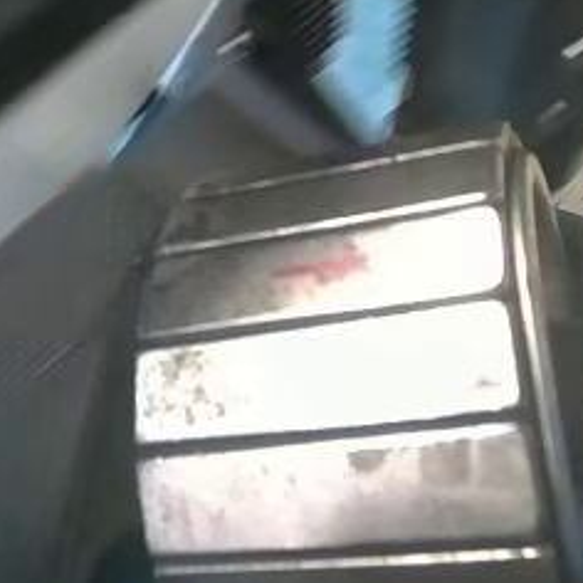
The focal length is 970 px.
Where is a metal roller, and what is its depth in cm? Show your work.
Location: (339, 403)
Endpoints: (140, 481), (536, 427)
Apparent span = √((536 - 140)² + (481 - 427)²) = 400 px
Real span ≈ 2.7 cm
Depth = focal length · real span / apparent span = 970 · 2.7 / 400 = 6.5 cm
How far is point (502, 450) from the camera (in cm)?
6.2
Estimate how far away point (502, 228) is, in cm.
6.8
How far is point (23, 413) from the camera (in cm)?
6.7
